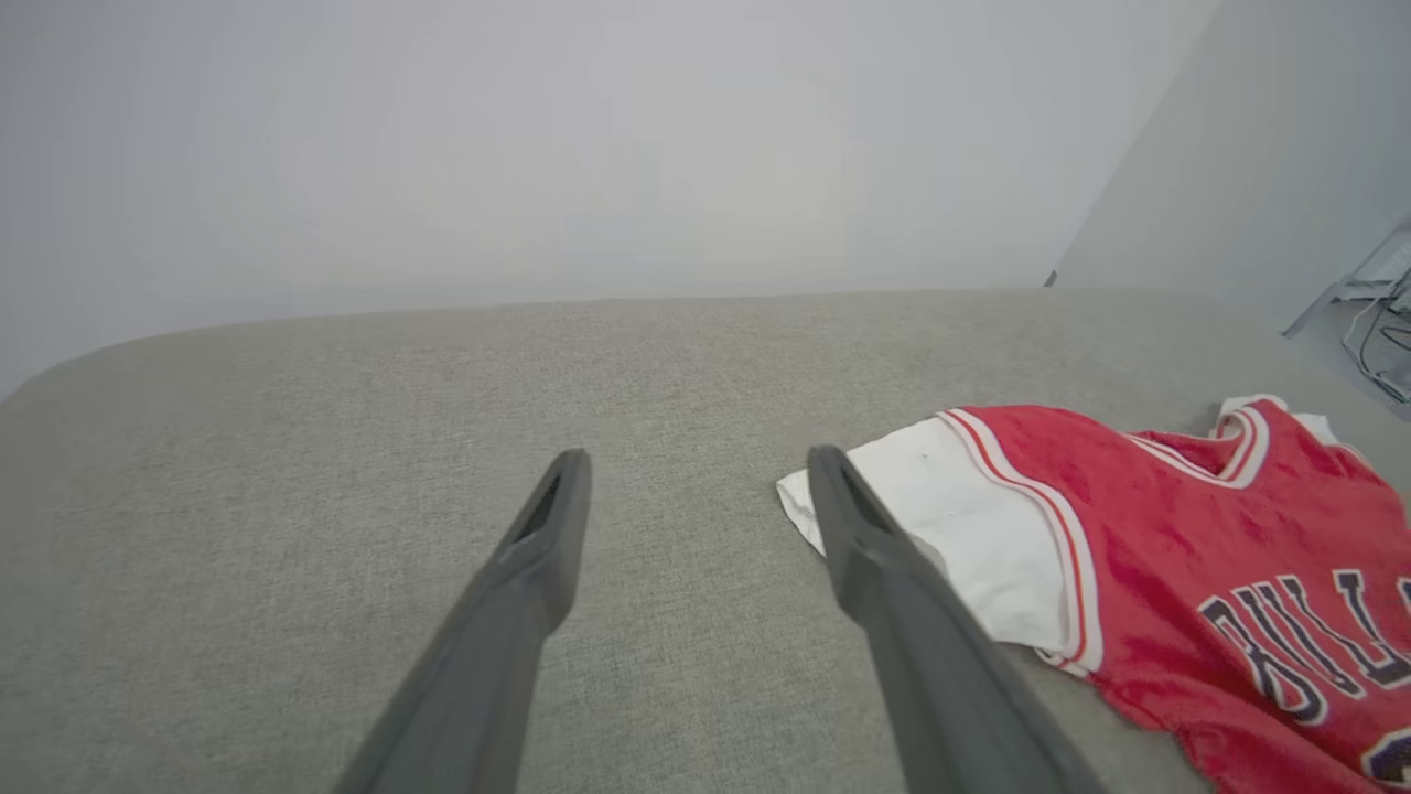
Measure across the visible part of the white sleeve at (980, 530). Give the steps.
Actual size: about 12.7 cm
Edge pixels: (899, 430), (1066, 635)
Size in the image = sqrt((1066 - 899)^2 + (635 - 430)^2) = 264 px
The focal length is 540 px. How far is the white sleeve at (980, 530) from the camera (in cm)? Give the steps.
Depth = focal length * actual size / size in the image = 540 * 12.7 / 264 = 26.0 cm
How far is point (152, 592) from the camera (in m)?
0.207
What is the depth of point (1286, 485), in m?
0.294
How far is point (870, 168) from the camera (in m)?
0.549
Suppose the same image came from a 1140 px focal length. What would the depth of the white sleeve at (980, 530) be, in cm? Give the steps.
Depth = focal length * actual size / size in the image = 1140 * 12.7 / 264 = 54.8 cm
